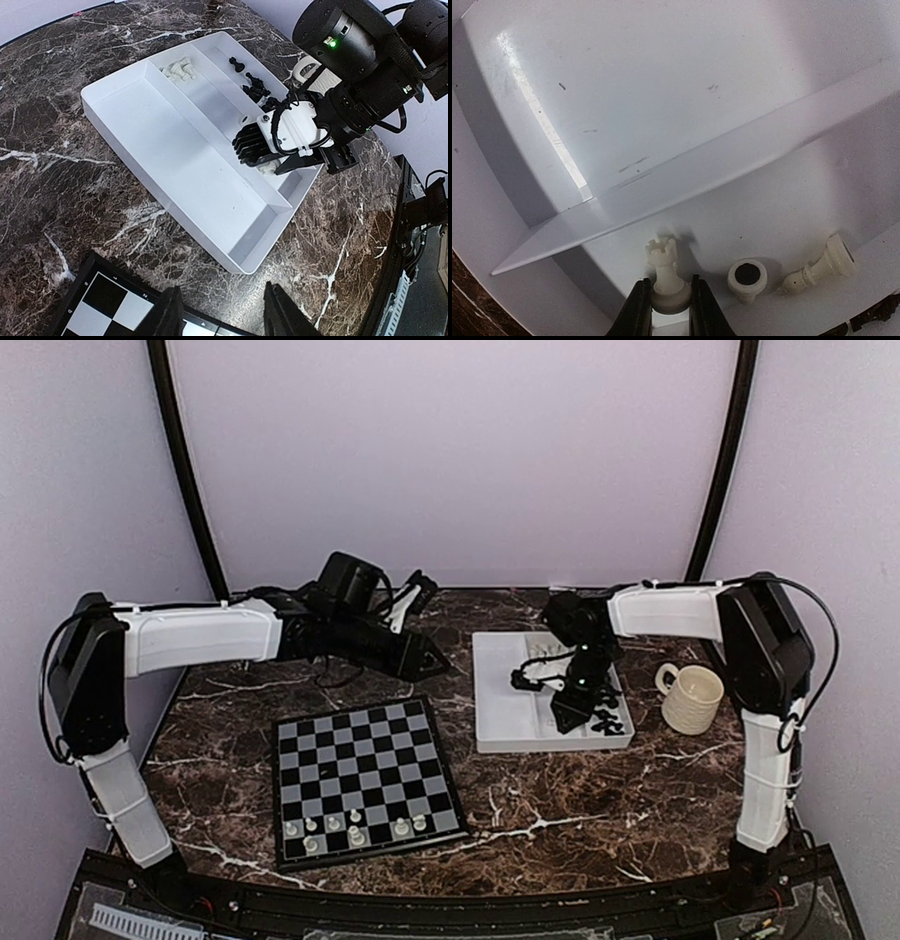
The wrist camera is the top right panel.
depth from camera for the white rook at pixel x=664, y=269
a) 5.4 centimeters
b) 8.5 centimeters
b
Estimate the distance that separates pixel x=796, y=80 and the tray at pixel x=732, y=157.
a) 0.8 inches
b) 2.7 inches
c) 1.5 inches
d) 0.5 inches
c
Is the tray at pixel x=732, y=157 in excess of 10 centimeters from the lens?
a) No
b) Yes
a
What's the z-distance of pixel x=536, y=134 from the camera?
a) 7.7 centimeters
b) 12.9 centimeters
a
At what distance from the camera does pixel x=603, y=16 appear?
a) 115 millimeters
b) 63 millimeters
b
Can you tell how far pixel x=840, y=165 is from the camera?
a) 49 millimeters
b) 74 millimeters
b
